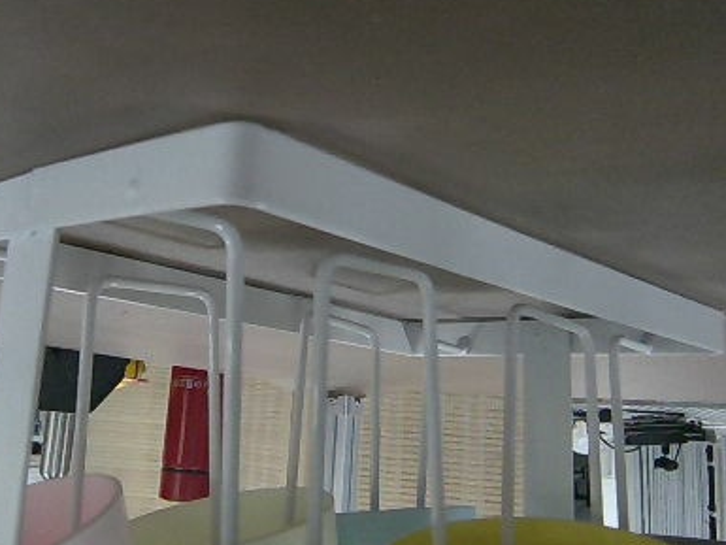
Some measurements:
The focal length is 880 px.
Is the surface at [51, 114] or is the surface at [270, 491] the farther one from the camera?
surface at [270, 491]
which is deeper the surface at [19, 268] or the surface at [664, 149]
surface at [19, 268]
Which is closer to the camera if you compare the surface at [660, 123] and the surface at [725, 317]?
surface at [660, 123]
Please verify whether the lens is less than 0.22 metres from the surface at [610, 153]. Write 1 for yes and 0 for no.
1
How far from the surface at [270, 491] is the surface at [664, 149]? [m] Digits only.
0.189
